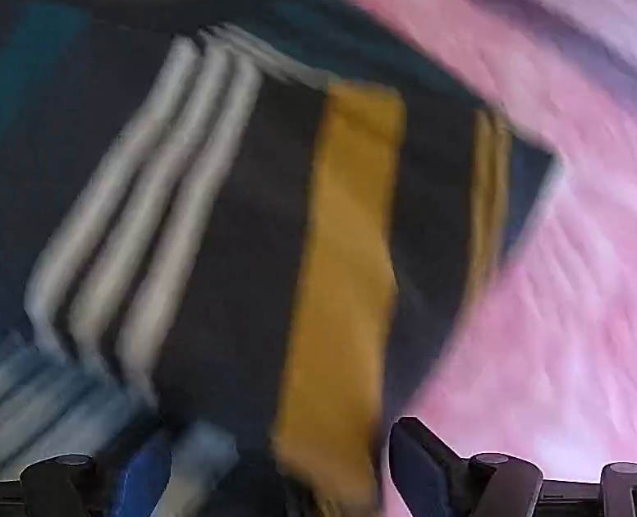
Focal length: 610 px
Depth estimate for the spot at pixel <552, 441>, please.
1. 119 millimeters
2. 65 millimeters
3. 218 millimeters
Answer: 3.
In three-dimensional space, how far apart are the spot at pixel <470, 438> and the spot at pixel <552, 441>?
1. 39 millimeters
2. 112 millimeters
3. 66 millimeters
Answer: 1.
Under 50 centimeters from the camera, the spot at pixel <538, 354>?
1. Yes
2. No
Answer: 1.
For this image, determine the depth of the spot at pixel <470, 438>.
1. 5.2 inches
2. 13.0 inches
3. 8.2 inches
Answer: 3.
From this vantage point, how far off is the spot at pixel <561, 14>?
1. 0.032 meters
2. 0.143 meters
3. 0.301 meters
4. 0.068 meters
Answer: 3.
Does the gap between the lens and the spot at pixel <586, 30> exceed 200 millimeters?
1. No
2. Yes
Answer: 2.
